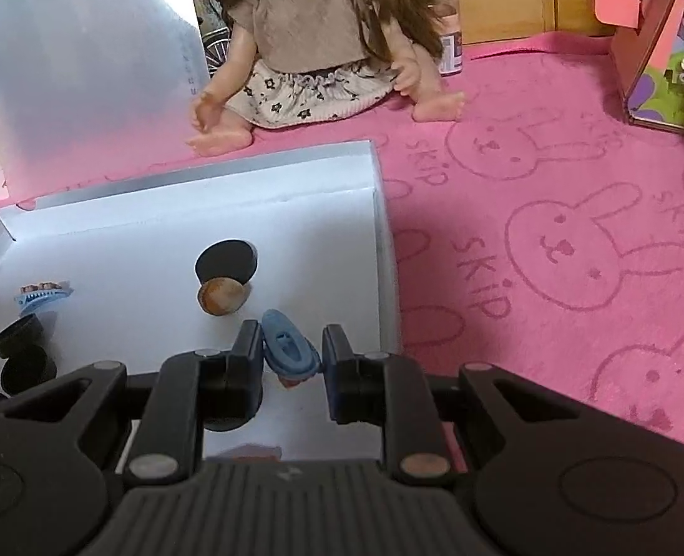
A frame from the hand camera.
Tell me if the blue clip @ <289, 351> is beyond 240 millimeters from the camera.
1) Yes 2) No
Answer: 2
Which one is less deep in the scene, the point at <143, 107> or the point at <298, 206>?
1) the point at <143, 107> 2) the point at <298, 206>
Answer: 2
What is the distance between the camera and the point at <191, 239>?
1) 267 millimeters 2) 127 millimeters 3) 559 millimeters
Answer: 1
